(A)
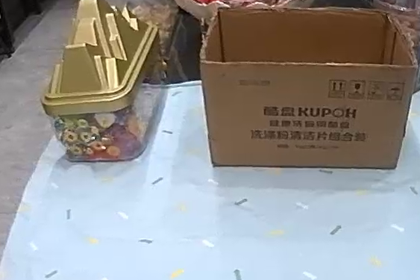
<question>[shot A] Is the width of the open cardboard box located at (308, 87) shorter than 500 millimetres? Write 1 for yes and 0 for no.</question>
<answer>1</answer>
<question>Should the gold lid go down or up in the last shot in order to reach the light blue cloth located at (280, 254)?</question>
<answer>Down</answer>
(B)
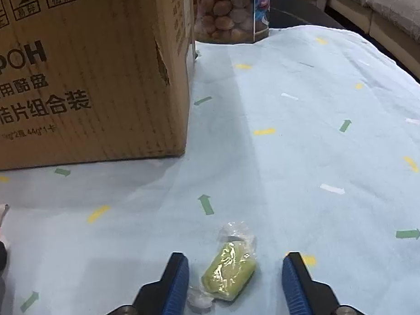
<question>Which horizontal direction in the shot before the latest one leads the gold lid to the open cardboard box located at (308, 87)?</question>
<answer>Right</answer>
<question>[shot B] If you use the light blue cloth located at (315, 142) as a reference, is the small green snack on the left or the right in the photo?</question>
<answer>Left</answer>
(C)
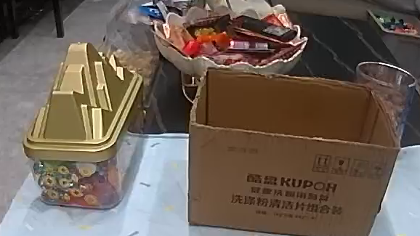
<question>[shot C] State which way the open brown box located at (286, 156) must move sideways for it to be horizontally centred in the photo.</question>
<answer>Left</answer>
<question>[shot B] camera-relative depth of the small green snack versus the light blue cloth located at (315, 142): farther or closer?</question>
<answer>Closer</answer>
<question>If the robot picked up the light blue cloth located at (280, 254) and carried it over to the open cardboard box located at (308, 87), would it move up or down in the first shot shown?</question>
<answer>Up</answer>
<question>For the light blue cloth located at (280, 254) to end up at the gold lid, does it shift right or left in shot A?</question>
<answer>Left</answer>
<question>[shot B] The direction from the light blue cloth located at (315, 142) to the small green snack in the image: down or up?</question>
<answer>Down</answer>
